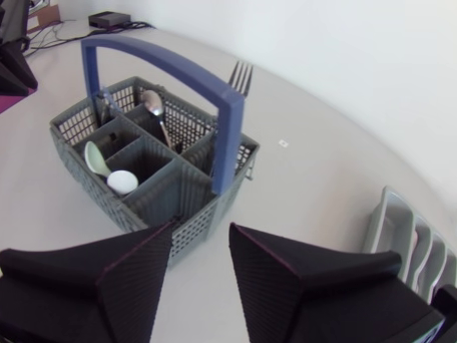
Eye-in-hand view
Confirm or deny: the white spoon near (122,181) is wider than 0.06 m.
No.
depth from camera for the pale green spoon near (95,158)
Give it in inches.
7.9 in, roughly.
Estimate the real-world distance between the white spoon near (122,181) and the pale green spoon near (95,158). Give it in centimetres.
approx 4.0 cm
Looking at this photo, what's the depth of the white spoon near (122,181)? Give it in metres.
0.189 m or so.
